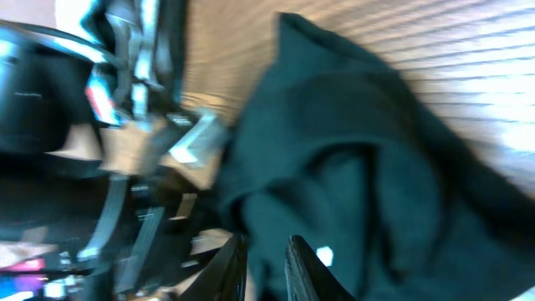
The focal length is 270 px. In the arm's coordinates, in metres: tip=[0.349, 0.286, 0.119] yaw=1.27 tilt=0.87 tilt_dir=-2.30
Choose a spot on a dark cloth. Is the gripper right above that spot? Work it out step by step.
Dark cloth: pixel (349, 172)
Where the gripper would land: (376, 201)
Error right in the picture ≈ -0.015 m
Error up in the picture ≈ 0.015 m
Picture right, in the arm's axes = (cos(yaw), sin(yaw)) = (cos(1.27), sin(1.27)) = (0.296, 0.955)
Picture up, in the arm's axes = (-sin(yaw), cos(yaw)) = (-0.955, 0.296)
Move = error right × picture right + error up × picture up = -0.015 × (0.296, 0.955) + 0.015 × (-0.955, 0.296) = (-0.019, -0.010) m
Goal = tip + move = (0.349, 0.286) + (-0.019, -0.010) = (0.330, 0.276) m
Distance to move = √((-0.019)² + (-0.010)²) = 0.021 m
Lined up (within 0.02 m)? 0.021 ≥ 0.02, so no
